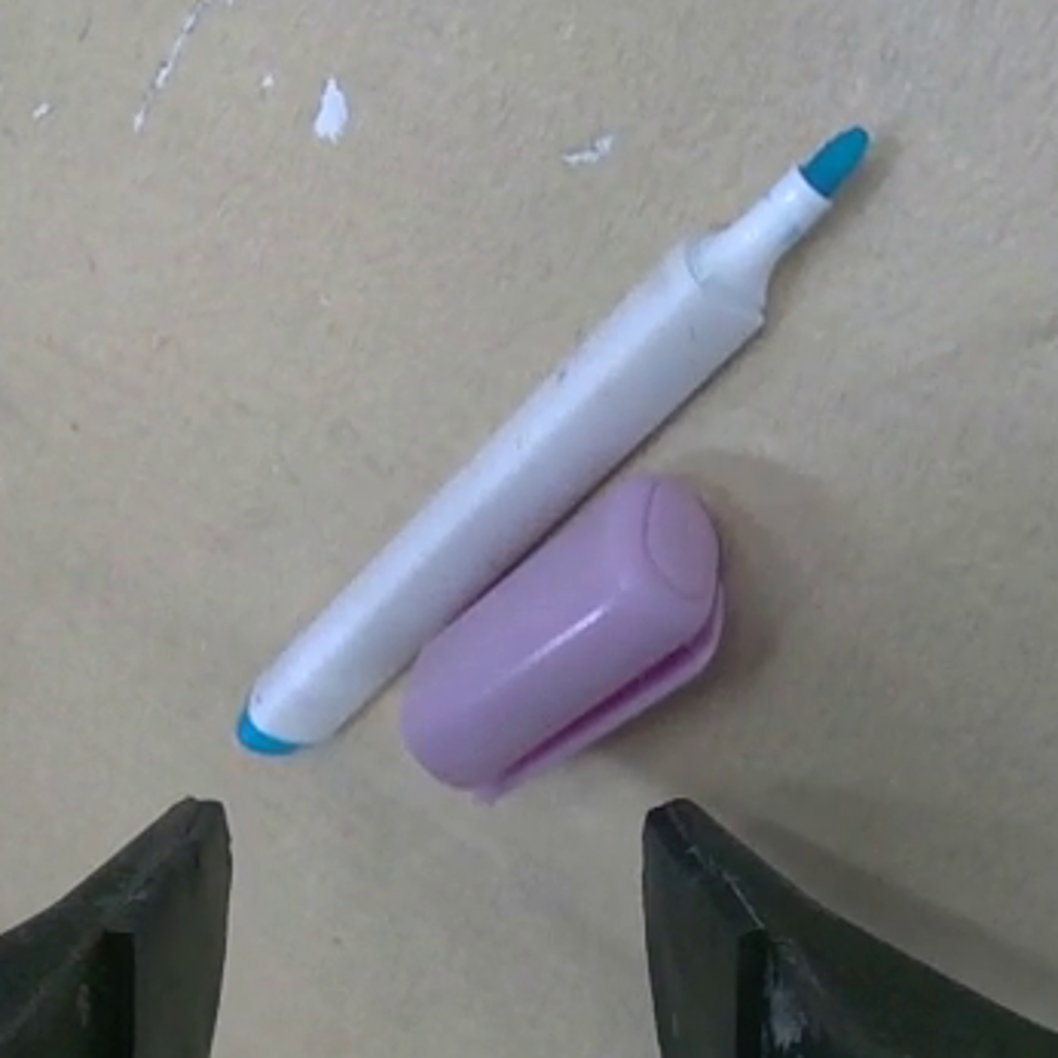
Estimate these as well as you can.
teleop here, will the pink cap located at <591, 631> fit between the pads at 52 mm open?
Yes.
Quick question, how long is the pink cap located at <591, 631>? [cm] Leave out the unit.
4
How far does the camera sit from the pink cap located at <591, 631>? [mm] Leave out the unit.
142
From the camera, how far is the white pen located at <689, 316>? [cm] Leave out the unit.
14
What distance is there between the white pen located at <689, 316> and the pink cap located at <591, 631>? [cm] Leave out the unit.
4
